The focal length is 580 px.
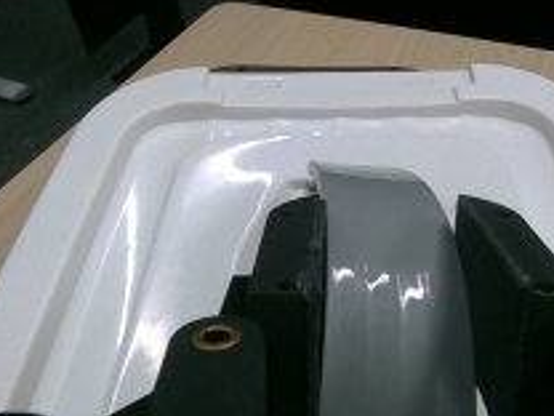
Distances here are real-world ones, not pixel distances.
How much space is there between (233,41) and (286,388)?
615 mm

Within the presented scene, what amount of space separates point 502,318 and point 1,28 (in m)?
2.53

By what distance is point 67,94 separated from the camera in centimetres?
187.5

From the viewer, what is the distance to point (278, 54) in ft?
2.02

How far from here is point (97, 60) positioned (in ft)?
6.63

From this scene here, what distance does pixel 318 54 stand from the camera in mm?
608

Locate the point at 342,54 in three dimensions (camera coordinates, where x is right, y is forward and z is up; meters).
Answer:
(0.070, 0.604, 0.161)

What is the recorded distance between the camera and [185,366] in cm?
6.4

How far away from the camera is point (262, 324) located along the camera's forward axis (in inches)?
2.78

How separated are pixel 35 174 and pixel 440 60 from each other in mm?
396

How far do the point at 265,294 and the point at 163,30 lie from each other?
1831 mm

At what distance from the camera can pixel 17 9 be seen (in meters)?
2.37

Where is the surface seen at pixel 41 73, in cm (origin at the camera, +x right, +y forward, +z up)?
(-77.0, 199.3, 44.5)

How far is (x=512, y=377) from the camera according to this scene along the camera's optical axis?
7.1 centimetres

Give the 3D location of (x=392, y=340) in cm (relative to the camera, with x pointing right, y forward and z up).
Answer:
(1.6, 7.6, -1.8)

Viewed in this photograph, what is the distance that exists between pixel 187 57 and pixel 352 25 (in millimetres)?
186

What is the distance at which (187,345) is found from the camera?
0.07 metres

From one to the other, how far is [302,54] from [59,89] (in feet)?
4.89

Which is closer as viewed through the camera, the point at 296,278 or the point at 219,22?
the point at 296,278
